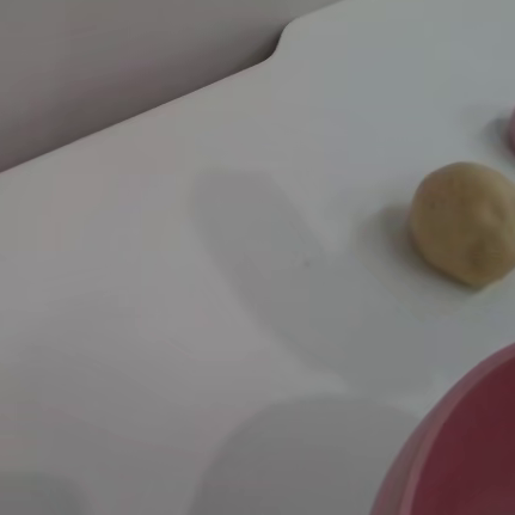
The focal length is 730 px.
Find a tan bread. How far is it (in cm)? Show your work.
Pixel: (472, 225)
Edges: (437, 268), (505, 177)
Size in pixels = √((505 − 437)² + (268 − 177)²) = 114 px
True size ≈ 5.7 cm
Depth = focal length × true size / size in pixels = 730 × 5.7 / 114 = 36.5 cm
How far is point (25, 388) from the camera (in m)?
0.306
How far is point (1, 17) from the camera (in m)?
0.349
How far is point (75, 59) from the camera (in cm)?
40.2
